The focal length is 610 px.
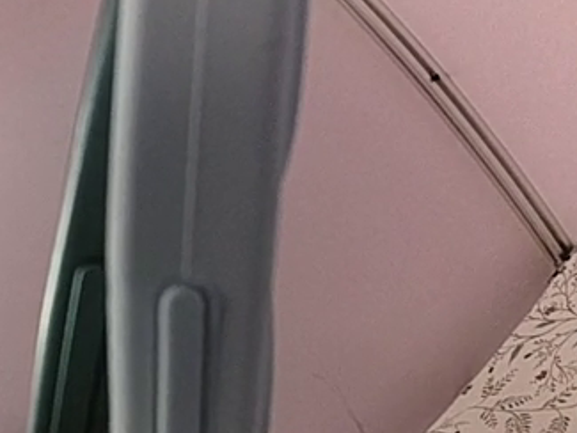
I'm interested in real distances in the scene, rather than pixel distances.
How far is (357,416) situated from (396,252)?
0.20m

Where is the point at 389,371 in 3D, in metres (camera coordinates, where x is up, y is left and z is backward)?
(-0.186, -0.126, -0.715)

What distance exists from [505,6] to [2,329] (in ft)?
2.07

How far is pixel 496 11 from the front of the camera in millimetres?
586

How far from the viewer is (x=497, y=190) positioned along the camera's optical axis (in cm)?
77.2

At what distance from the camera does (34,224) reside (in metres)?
0.61

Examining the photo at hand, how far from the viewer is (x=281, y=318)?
0.68 meters

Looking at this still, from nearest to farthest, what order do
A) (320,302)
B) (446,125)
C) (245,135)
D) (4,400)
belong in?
1. (245,135)
2. (4,400)
3. (320,302)
4. (446,125)

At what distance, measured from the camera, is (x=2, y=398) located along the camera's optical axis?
1.940 feet

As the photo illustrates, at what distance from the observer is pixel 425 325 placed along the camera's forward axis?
2.401 feet

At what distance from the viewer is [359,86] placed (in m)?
0.73

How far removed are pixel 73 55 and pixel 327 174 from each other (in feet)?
1.06

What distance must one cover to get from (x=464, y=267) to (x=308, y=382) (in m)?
0.25

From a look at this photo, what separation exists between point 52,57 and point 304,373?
0.46 meters

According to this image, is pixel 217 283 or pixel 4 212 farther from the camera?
pixel 4 212

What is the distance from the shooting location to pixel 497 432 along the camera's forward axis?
1.804ft

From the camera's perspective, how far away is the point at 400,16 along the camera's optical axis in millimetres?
717

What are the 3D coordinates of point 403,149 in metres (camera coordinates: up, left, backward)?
(0.082, -0.143, -0.739)

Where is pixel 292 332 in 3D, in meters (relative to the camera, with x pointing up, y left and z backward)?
(-0.132, -0.005, -0.685)

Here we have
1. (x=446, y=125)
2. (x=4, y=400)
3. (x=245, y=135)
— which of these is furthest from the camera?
(x=446, y=125)

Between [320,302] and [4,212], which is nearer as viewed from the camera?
[4,212]

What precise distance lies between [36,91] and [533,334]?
618 mm

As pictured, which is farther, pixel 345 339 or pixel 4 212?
pixel 345 339
